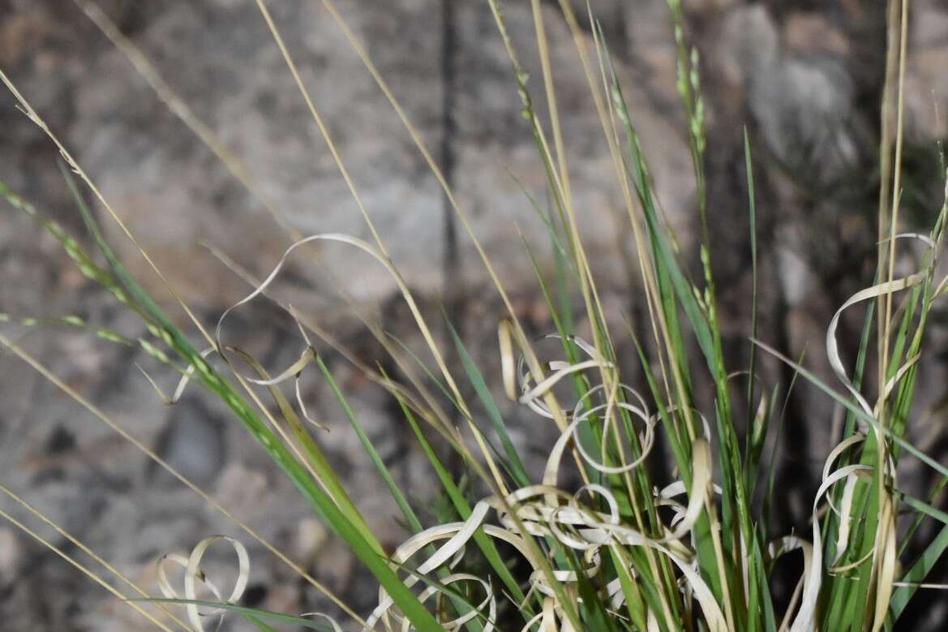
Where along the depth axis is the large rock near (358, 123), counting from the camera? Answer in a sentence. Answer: The large rock near (358, 123) sits about 1.092m away.
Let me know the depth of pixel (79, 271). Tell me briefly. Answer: Roughly 1.070m.
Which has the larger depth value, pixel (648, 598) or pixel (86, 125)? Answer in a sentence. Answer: Pixel (86, 125) sits farther back.
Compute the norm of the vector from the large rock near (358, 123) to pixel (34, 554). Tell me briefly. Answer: 0.284m or so.
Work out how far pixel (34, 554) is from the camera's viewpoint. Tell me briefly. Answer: About 0.984m from the camera.
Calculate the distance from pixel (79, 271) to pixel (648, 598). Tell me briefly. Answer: Around 0.443m.
